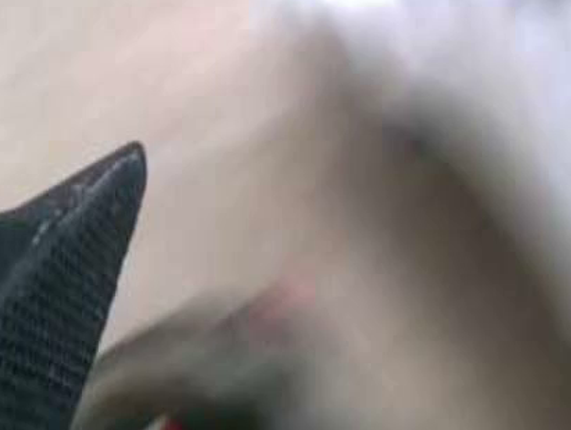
what depth is the surface at (399, 49) at
Tell me briefly.
Answer:
38.3 centimetres.
Which sits further from the lens, the surface at (471, 20) or the surface at (6, 401)? Tell me briefly.
Answer:
Farther: the surface at (471, 20)
Depth of the surface at (568, 210) from the viewer? Answer in a sentence.
Answer:
It's roughly 30.5 centimetres from the lens.
What's the straight distance from the surface at (6, 401) over to the surface at (471, 20)? Tell me briefly.
Answer:
~29.3 centimetres
I'm wondering how far the surface at (399, 49) is from the surface at (568, 210). Tell me briefly.
Answer:
Looks like 12.5 centimetres.
